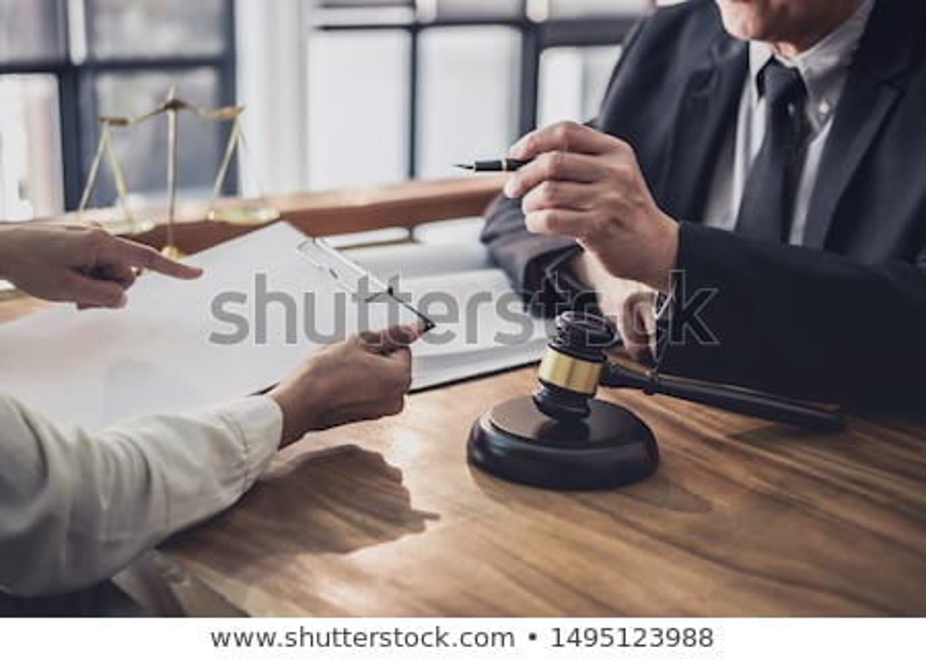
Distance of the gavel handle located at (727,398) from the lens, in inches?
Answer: About 48.0 in.
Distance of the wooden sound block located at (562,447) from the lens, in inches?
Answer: About 44.6 in.
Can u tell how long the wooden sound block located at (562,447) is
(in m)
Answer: Best guess, 0.107 m.
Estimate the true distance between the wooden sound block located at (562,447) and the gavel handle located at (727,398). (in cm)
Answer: roughly 13.9 cm
